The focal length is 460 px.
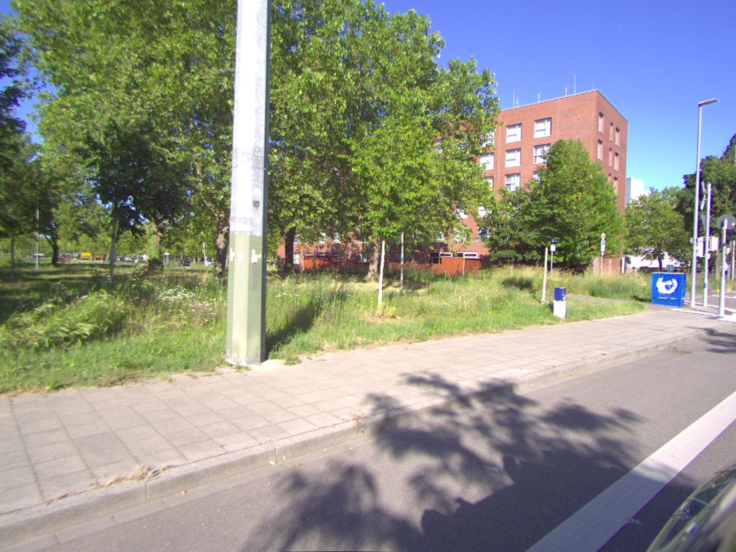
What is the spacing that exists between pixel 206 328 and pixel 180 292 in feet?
2.69

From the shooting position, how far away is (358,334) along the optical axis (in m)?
8.37

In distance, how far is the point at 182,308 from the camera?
789 cm

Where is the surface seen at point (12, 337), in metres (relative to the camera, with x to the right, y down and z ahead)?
(-4.50, 0.75, 5.49)

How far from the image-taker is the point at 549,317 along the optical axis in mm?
12990

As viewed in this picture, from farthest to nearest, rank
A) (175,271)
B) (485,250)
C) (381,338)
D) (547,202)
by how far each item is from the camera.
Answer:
(485,250)
(547,202)
(175,271)
(381,338)

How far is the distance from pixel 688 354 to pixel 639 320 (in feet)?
15.7

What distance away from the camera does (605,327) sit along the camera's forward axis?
11810 mm

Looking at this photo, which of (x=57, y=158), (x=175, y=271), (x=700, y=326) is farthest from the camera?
(x=57, y=158)

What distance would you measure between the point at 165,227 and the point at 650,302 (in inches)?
1036

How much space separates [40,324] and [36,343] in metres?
0.33

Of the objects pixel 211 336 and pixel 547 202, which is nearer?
pixel 211 336

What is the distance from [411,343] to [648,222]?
73.8 metres

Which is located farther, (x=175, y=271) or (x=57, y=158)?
(x=57, y=158)

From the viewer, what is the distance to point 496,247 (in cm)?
4724

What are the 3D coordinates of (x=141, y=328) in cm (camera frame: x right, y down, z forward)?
(-377, 83, 735)

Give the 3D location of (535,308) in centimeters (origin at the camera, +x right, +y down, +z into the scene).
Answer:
(499, 94, 1409)

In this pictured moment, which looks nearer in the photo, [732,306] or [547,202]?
[547,202]

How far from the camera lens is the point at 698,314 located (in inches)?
640

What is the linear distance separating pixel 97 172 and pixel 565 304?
15423 mm

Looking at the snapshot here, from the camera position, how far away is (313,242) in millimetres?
67666

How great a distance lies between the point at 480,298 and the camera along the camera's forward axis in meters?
15.1

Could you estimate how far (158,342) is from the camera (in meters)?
6.54
